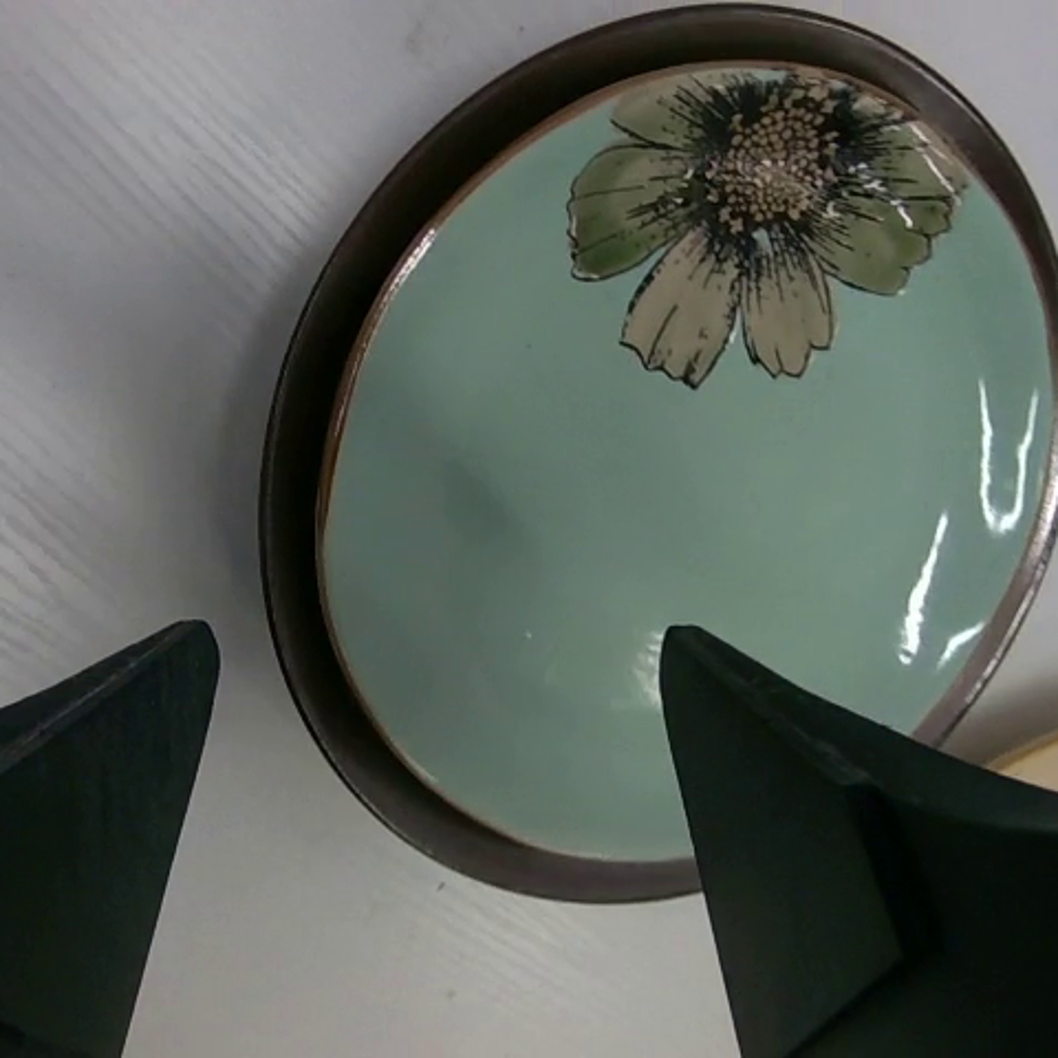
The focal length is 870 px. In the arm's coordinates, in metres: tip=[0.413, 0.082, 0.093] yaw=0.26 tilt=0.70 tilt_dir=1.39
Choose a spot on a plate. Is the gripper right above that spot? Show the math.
Plate: pixel (710, 353)
Going straight down, the gripper lands at: (374, 567)
Error right in the image ~ 0.087 m
Error up in the image ~ 0.046 m
Image right, in the arm's axes = (cos(yaw), sin(yaw)) = (cos(0.26), sin(0.26)) = (0.966, 0.257)
Image up, in the arm's axes = (-sin(yaw), cos(yaw)) = (-0.257, 0.966)
Move = error right * image right + error up * image up = 0.087 * (0.966, 0.257) + 0.046 * (-0.257, 0.966) = (0.072, 0.067) m
Target = tip + move = (0.413, 0.082) + (0.072, 0.067) = (0.485, 0.149) m
Distance to move = sqrt(0.072**2 + 0.067**2) = 0.098 m
Lined up (within 0.02 m)? 0.098 >= 0.02, so no
